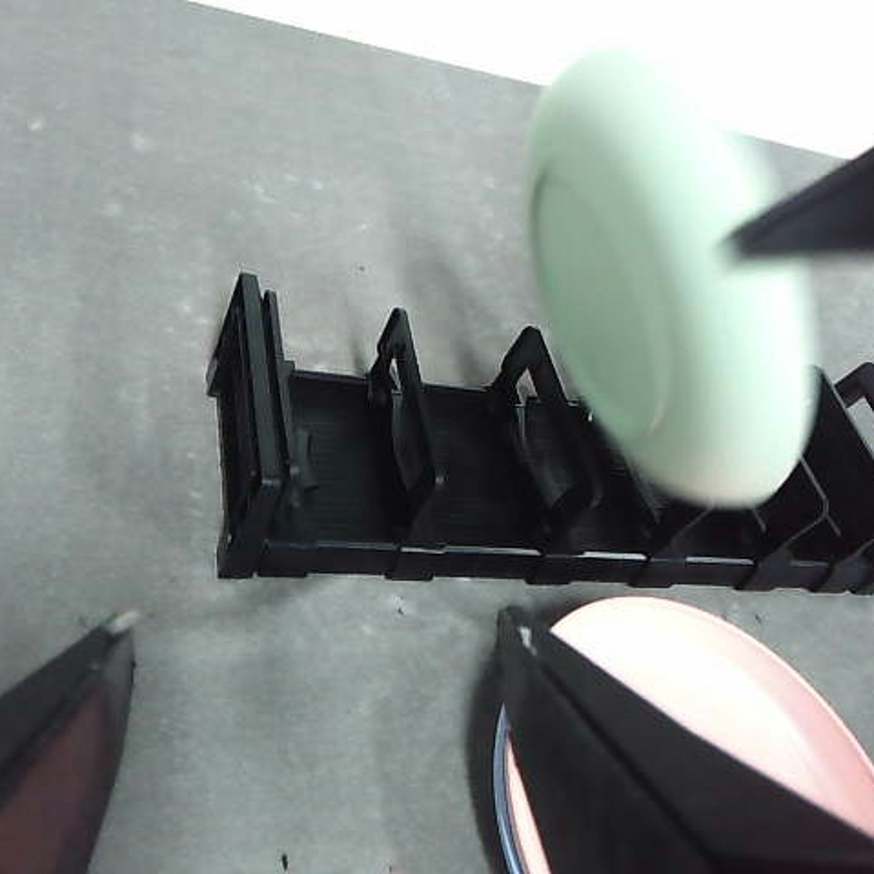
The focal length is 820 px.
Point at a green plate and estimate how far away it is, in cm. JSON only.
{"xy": [658, 274], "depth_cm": 27.1}
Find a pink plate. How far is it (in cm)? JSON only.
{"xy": [714, 700], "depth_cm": 40.7}
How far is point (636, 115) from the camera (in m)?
0.27
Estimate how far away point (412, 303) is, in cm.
53.3
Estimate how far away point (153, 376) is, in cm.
43.4
